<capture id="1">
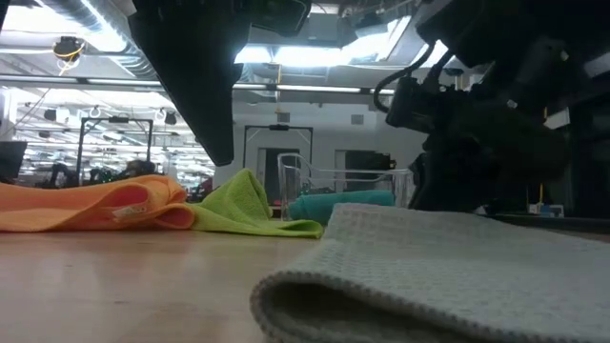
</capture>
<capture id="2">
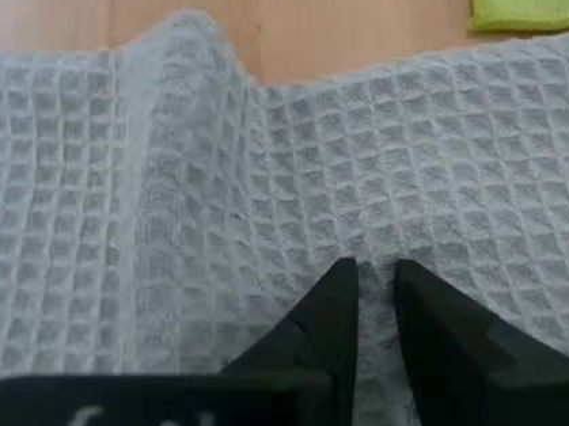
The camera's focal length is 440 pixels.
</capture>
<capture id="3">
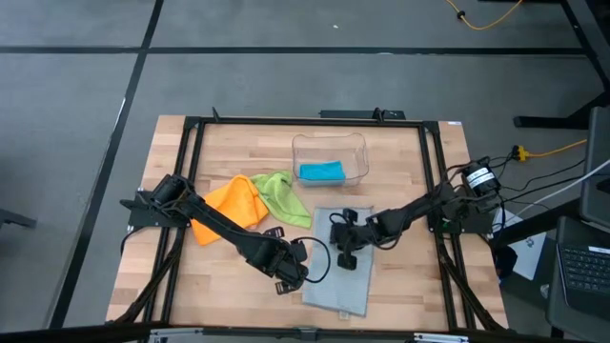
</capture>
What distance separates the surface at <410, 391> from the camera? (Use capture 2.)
9.8 centimetres

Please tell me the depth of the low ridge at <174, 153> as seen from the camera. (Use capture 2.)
10.9 centimetres

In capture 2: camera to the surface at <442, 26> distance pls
11.7 centimetres

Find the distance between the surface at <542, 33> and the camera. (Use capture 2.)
11.5 centimetres

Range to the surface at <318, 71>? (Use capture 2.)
11.9 centimetres

